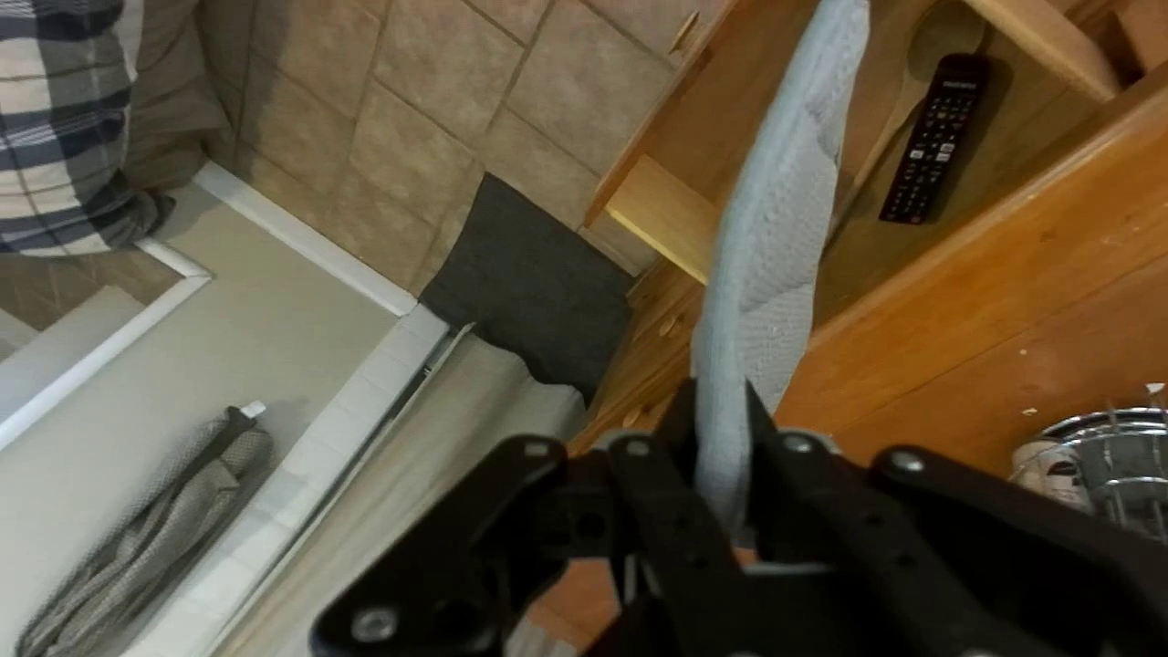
Query: Can u tell how long the dark remote is
(A) 6.4 inches
(B) 13.4 inches
(C) 1.5 inches
(D) 3.1 inches
Result: A
Query: What's the actual width across the dark remote?
(A) 1.7 inches
(B) 1.0 inches
(C) 3.0 inches
(D) 0.6 inches
Result: A
